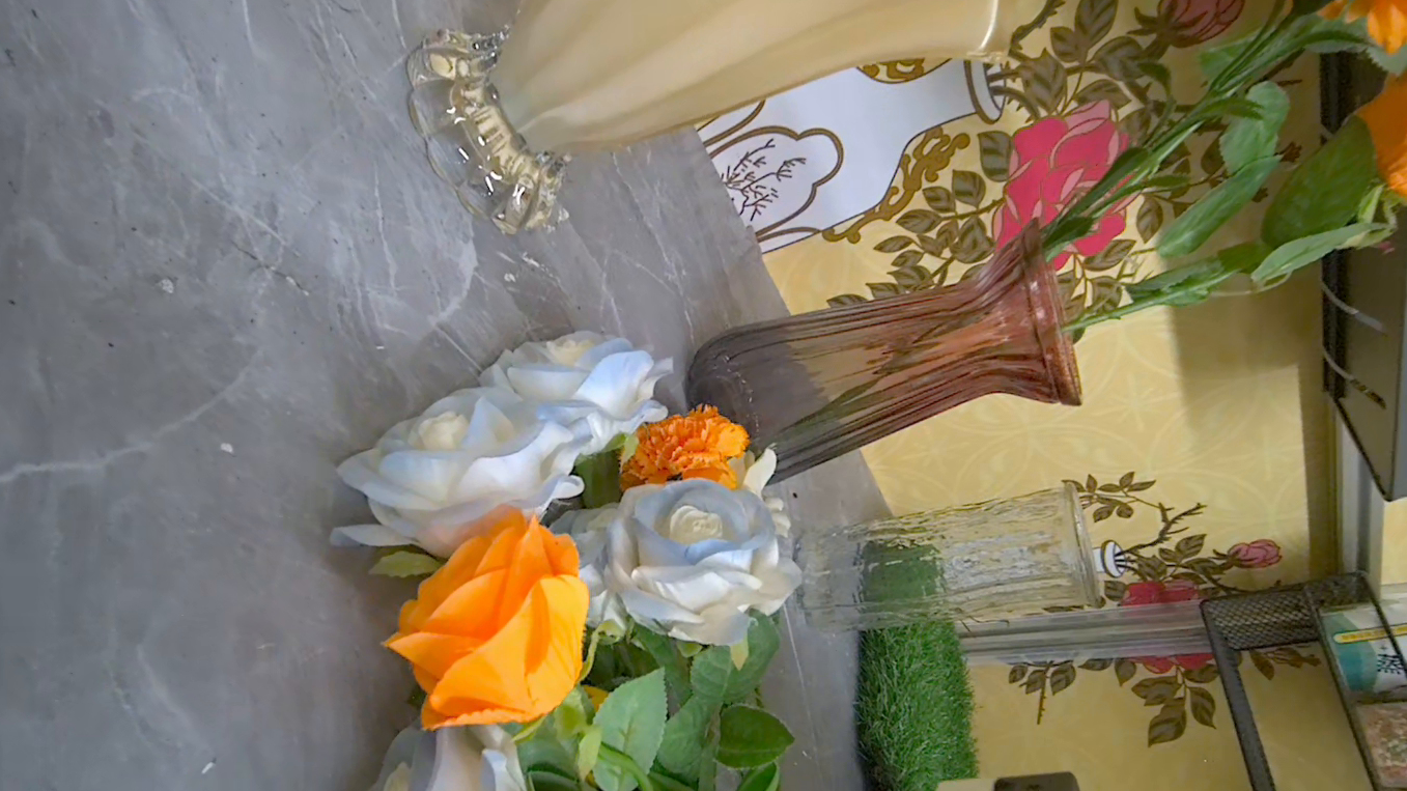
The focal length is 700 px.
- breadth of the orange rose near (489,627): 5.6 cm
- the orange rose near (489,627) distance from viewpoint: 20.2 cm
